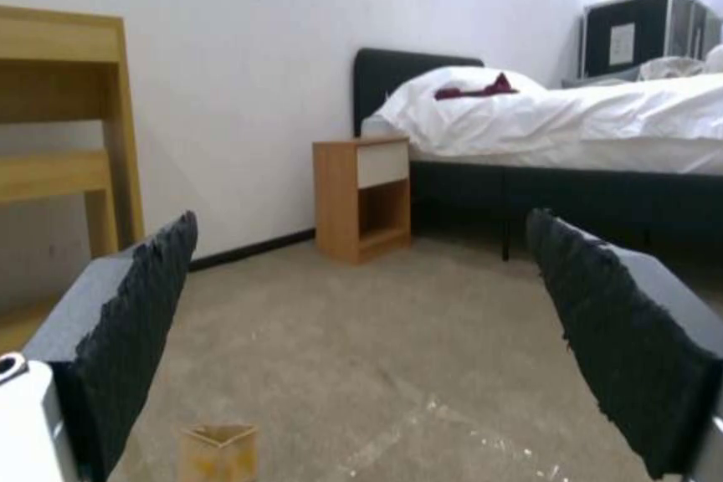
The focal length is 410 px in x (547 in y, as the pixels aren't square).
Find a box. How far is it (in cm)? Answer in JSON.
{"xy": [217, 457], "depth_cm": 75.3}
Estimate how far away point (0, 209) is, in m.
1.501
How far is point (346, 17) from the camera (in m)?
2.449
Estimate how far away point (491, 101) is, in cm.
190.7
